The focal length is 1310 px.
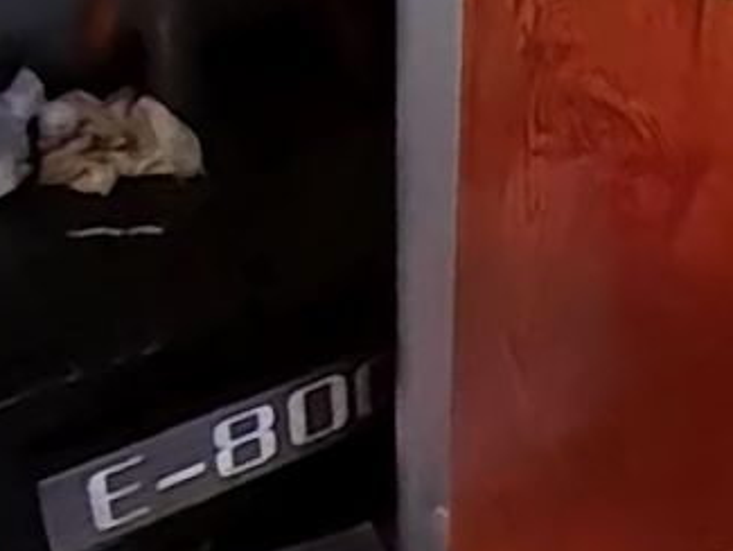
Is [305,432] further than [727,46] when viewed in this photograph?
Yes

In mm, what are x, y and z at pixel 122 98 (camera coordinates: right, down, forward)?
(-174, -126, 931)

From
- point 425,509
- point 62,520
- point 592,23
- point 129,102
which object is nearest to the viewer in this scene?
point 592,23

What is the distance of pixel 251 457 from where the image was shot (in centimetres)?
78.4

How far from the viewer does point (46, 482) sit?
70.7cm

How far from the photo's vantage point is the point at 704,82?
0.300m

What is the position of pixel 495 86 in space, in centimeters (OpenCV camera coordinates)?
(3.7, -5.4, 37.6)

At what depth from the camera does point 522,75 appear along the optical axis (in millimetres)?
359

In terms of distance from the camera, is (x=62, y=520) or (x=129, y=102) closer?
(x=62, y=520)

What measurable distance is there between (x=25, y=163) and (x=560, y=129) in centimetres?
55.9

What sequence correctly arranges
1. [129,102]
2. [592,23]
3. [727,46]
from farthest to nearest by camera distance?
[129,102] > [592,23] > [727,46]

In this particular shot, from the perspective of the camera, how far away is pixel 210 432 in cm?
75.9

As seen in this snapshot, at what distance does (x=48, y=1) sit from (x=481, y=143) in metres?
0.704

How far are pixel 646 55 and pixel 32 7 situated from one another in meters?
0.797

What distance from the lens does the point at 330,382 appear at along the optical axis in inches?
30.93

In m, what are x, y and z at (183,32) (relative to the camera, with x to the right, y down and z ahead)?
(-0.148, -0.197, 1.061)

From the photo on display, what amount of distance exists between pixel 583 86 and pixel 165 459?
47.2cm

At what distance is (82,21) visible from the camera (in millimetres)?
1033

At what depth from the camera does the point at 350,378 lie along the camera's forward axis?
2.590 feet

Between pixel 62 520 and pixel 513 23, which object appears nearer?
pixel 513 23

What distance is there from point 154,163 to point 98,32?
0.700ft

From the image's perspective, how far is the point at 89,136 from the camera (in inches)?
34.92

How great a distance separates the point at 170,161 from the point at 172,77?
246 mm
